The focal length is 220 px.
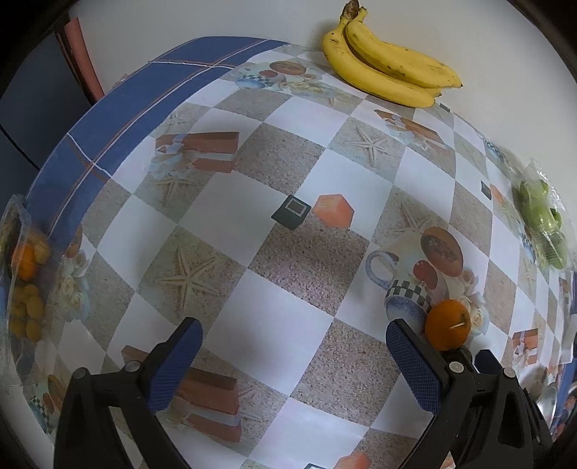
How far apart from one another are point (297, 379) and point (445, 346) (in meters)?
0.105

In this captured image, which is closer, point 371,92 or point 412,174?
point 412,174

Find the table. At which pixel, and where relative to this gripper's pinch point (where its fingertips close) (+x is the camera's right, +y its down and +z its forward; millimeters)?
(299, 253), offset (5, -35, 21)

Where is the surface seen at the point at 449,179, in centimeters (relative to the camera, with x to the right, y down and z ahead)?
(16.7, -7.9, 18.3)

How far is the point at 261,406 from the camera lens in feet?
0.392

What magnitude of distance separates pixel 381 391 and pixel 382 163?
0.188 metres

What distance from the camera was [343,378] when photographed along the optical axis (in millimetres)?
128

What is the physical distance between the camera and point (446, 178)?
183 mm

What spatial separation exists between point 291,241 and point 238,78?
0.237 m

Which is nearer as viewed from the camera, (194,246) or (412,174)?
(194,246)

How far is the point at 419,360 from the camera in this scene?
0.238 feet

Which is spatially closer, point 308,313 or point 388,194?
point 308,313

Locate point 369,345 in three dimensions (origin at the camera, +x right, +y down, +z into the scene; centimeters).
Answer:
(5.3, 6.2, 13.6)

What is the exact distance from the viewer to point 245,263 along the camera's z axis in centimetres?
14.7

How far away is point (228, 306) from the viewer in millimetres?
138

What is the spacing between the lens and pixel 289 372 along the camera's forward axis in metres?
0.128

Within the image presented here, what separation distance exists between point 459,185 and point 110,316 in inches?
13.89

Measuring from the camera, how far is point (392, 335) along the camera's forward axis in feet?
0.332
